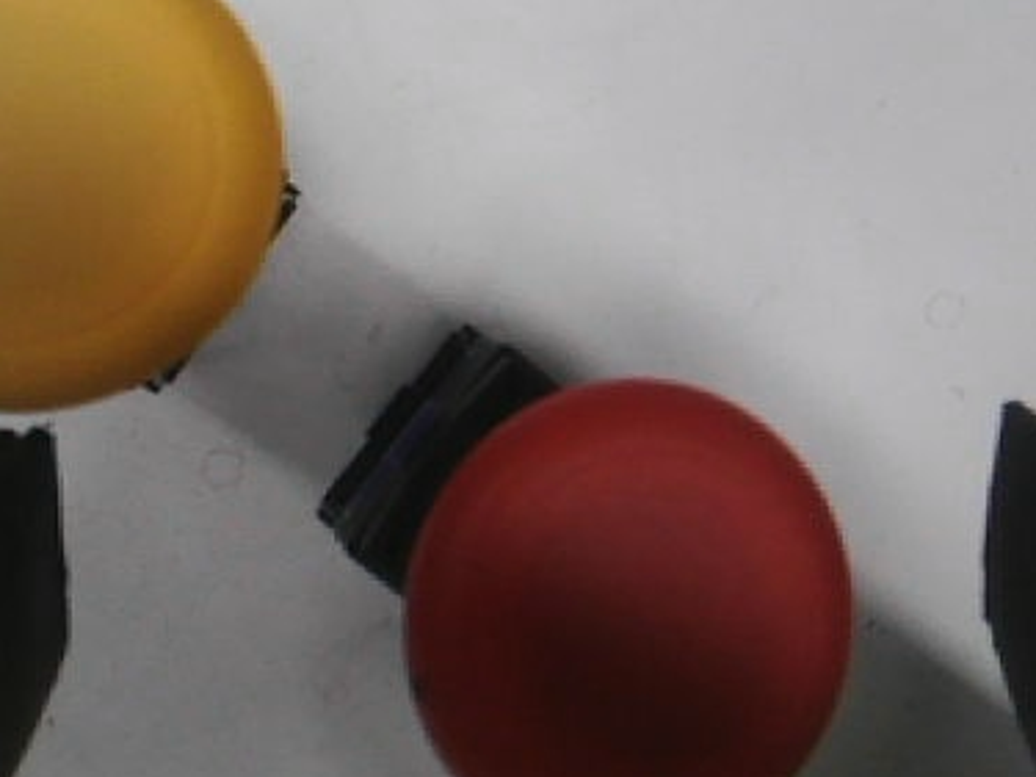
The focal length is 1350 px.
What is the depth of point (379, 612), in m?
0.18
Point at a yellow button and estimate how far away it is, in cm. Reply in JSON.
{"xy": [20, 131], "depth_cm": 10.5}
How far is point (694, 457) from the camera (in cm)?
11.5
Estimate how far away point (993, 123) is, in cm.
20.5
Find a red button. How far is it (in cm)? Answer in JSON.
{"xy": [628, 606], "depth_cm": 11.2}
